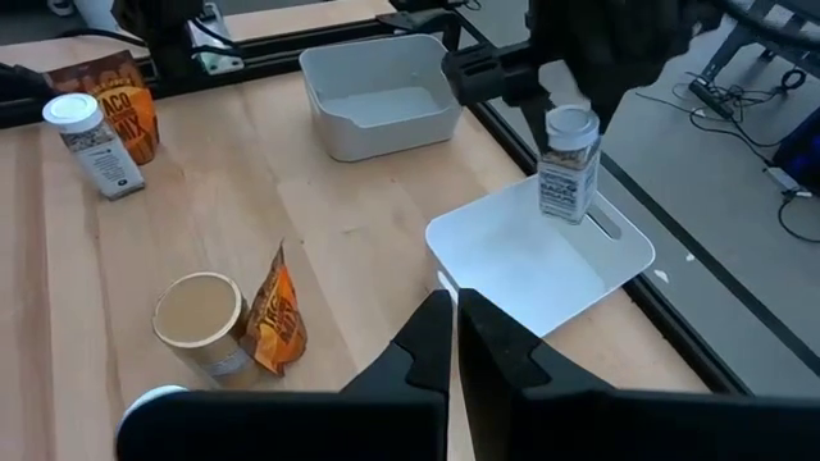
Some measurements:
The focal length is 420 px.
Q1. Would you say the white-capped jar at (72,113) is less than 300 millimeters from the gripper's fingertips? Return a boolean.
A1. false

